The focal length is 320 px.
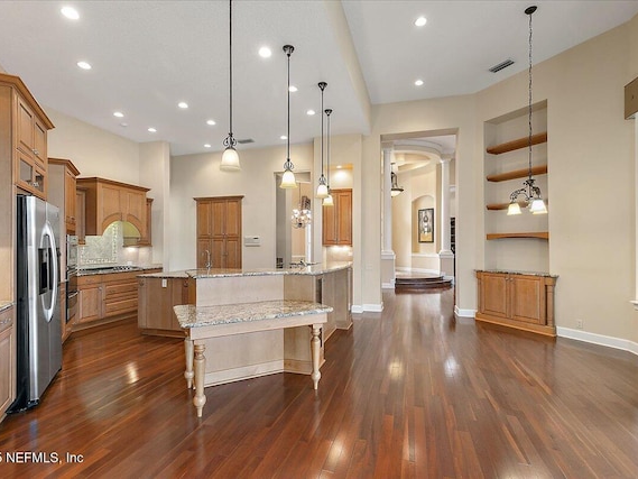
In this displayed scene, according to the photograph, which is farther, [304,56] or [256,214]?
[256,214]

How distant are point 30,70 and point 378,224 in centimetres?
574

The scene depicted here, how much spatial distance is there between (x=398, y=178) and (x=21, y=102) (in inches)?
505

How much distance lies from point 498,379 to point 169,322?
4272mm

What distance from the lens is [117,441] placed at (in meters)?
2.24

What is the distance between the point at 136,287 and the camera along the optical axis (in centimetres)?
609

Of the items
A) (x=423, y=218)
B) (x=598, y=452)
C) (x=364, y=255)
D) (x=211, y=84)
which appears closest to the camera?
(x=598, y=452)

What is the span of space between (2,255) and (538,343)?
5.93 metres

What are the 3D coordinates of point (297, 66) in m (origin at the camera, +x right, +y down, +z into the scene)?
(-0.27, -2.16, 4.05)

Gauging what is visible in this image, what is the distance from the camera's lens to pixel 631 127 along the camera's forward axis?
161 inches

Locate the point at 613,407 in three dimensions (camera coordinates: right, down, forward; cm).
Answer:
(243, 139, 267)

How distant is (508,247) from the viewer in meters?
5.76

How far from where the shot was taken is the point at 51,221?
306 centimetres

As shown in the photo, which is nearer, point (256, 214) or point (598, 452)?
point (598, 452)

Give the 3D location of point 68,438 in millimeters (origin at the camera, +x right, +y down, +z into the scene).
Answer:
(-1765, 1401, 2281)

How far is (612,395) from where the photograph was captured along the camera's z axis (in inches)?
114

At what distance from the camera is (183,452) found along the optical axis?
83.1 inches

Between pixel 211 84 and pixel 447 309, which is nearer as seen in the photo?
pixel 211 84

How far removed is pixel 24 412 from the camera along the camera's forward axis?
262 cm

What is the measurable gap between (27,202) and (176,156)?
6017 millimetres

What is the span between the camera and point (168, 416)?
2566 millimetres

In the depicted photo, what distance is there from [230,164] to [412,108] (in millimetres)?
4496

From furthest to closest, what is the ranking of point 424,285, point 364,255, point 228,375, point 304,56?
point 424,285 → point 364,255 → point 304,56 → point 228,375
